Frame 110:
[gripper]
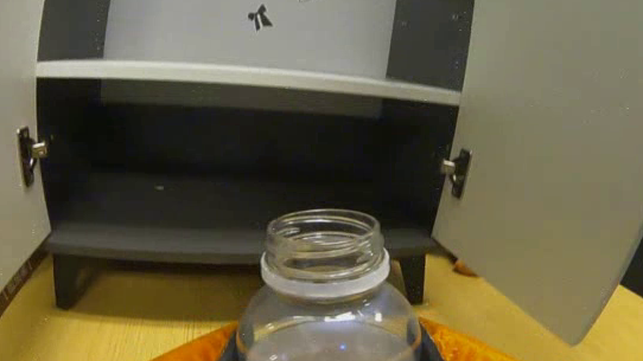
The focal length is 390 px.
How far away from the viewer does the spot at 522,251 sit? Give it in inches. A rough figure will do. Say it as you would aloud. twelve inches
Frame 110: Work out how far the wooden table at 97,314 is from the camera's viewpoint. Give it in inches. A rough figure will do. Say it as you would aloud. fifteen inches
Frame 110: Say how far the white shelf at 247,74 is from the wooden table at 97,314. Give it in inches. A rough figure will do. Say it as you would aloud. fourteen inches
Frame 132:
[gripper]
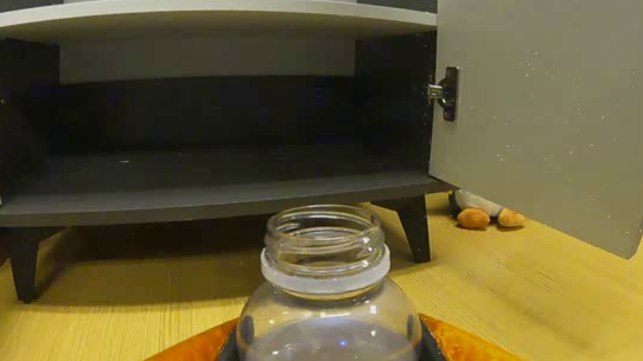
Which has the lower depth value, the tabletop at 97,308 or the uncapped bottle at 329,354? the uncapped bottle
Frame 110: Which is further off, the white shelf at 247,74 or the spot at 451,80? the spot at 451,80
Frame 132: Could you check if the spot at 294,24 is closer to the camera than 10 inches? no
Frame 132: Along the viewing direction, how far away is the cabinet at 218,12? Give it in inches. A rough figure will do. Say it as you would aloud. eleven inches
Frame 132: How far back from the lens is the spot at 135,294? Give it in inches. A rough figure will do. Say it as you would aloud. fourteen inches
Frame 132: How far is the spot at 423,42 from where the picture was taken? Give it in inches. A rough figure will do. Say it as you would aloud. fifteen inches
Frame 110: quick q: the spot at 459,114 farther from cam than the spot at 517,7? yes
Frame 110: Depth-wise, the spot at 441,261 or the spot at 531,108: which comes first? the spot at 531,108
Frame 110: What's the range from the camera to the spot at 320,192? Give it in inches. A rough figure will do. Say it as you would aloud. twenty-two inches
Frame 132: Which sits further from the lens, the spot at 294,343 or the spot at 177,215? the spot at 177,215
